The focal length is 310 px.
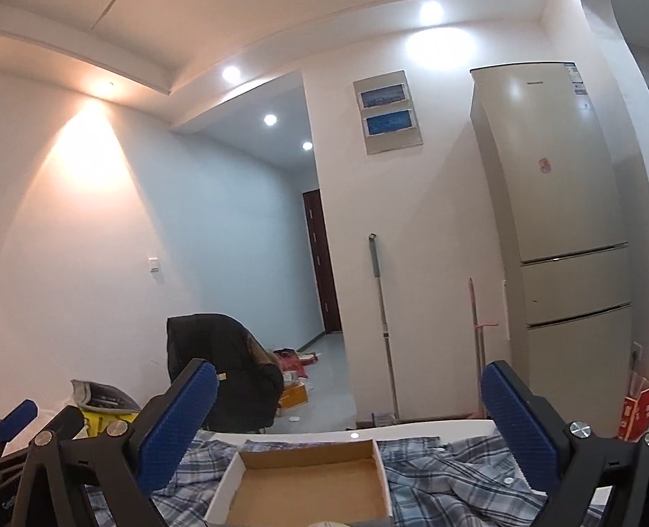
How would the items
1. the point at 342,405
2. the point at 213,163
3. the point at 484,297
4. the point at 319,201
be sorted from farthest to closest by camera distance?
the point at 319,201 > the point at 213,163 > the point at 342,405 > the point at 484,297

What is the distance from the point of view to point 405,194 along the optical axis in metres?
1.626

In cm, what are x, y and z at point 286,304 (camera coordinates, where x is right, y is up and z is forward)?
(-46.2, -49.7, 378.6)

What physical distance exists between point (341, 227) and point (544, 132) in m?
1.176

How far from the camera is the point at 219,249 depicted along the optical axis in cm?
277.6

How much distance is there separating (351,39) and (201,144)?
67.55 inches

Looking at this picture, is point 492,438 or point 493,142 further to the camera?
point 493,142

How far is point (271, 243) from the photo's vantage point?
12.097ft

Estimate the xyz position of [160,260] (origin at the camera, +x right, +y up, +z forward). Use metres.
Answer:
(-1.218, 0.030, 2.097)

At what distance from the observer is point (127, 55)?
1.428 meters

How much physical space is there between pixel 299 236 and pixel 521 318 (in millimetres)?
3609

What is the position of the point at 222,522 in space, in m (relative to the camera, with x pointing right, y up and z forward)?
(-0.151, -0.358, 0.306)

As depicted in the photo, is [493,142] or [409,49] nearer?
[493,142]

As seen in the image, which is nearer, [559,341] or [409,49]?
[559,341]

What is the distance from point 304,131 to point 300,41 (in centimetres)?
148.7

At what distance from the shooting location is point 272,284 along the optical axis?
11.687 ft

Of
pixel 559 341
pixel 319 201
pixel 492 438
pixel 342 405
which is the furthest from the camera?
pixel 319 201

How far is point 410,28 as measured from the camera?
5.034 ft

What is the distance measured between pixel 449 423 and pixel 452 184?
4.355ft

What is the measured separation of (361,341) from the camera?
5.671 ft

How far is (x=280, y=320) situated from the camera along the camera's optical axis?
141.15 inches

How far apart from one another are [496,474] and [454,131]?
164.1 cm

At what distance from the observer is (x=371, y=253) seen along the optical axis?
66.36 inches
